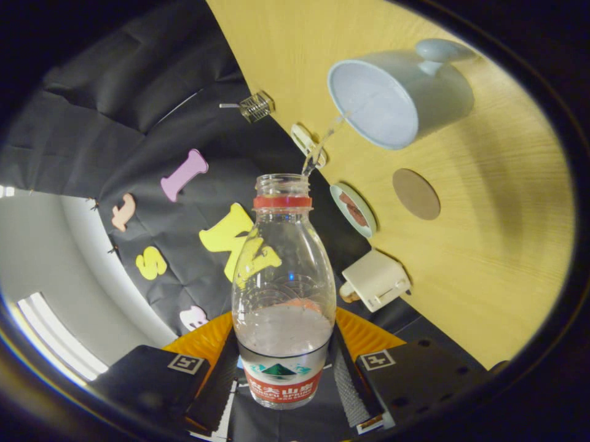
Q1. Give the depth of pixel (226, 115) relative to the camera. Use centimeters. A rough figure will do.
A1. About 82 centimeters.

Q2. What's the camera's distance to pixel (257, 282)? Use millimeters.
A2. About 91 millimeters.

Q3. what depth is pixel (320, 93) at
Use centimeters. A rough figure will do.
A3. About 30 centimeters.

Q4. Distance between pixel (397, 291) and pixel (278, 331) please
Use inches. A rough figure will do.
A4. About 22 inches.

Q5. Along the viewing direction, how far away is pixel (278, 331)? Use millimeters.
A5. About 86 millimeters.

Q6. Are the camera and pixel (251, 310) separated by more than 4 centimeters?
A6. Yes.

